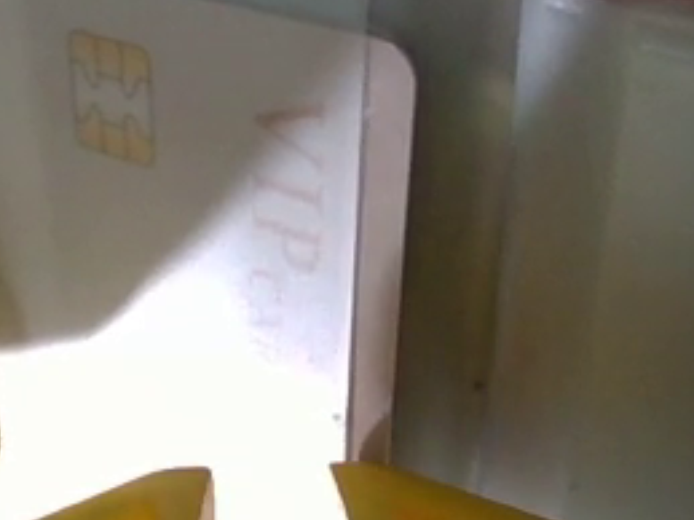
distance from camera to the pale credit card at pixel (175, 172)? [centimeters] Roughly is fine. Answer in JSON. Answer: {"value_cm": 9}
What distance separates point (247, 154) from point (178, 457)? [centimeters] Roughly is fine. Answer in JSON. Answer: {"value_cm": 4}
Determine the distance from the pale credit card at pixel (175, 172) to point (33, 424). [centimeters] Roughly is fine. Answer in JSON. Answer: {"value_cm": 5}
Which lies at a shorter distance from the camera: point (247, 154) or point (9, 322)? Answer in JSON. Answer: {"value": "point (247, 154)"}
Estimate how far from the lens point (178, 457) is. [centimeters] Roughly is fine. Answer in JSON. Answer: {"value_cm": 11}
